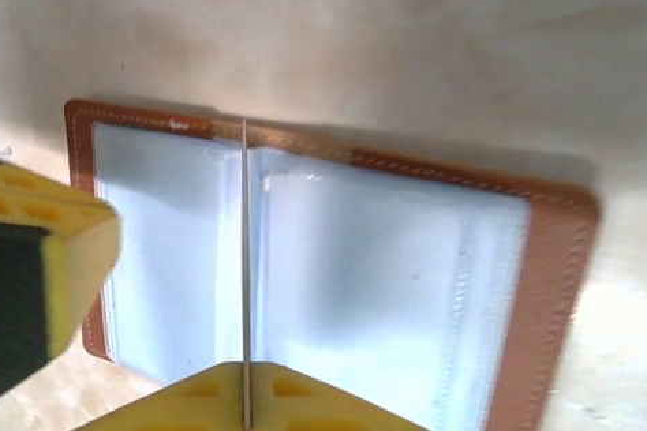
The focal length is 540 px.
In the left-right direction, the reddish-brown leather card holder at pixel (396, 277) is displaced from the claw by 4 cm to the right.
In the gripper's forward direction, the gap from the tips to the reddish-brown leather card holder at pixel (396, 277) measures 5 cm.
